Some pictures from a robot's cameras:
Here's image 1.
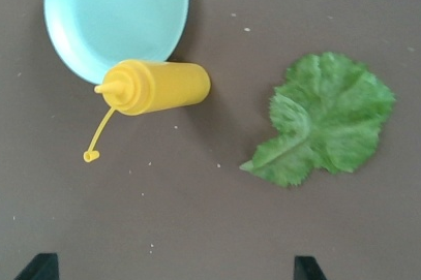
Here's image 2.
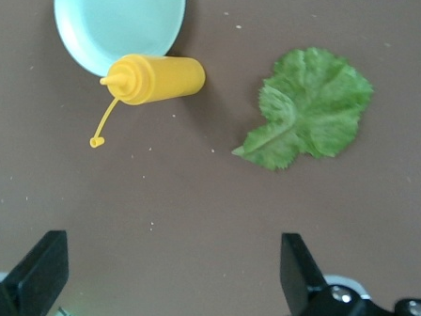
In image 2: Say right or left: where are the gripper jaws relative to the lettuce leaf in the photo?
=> left
